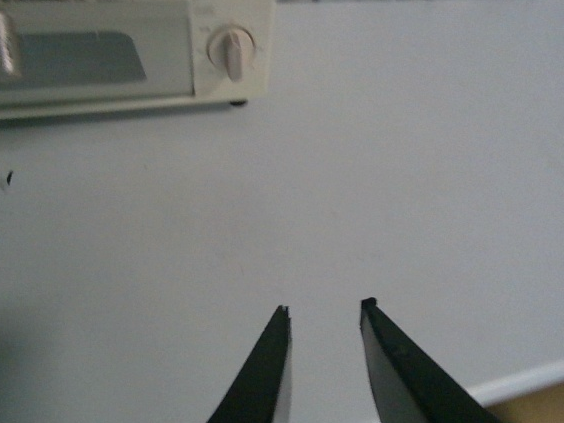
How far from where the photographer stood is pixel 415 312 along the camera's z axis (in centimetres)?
28.4

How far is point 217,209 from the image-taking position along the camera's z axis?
31.9cm

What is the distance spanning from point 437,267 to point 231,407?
276 millimetres

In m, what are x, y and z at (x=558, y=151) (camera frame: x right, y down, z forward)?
(0.278, -0.060, 0.403)

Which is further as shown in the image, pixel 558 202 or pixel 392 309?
pixel 558 202

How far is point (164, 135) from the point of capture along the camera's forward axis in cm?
35.4

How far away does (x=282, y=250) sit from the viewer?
303 mm

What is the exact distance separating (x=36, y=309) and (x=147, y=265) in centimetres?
7.6

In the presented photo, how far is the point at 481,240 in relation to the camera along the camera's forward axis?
1.080 feet

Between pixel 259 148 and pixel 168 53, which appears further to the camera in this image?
pixel 259 148

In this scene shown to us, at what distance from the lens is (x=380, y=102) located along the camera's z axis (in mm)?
416

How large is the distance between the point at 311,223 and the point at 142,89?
0.553 feet

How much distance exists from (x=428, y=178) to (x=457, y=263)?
8.8 cm

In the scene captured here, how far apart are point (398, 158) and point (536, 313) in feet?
0.555

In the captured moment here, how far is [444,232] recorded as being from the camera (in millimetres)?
330

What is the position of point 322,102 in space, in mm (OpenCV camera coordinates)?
(41, -109, 404)

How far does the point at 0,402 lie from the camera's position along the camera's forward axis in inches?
8.85

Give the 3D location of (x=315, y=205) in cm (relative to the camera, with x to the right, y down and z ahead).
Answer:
(2.8, -0.5, 33.2)

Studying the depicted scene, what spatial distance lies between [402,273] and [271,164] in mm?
143

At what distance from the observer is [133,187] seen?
32.1cm

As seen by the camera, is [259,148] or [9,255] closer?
[9,255]
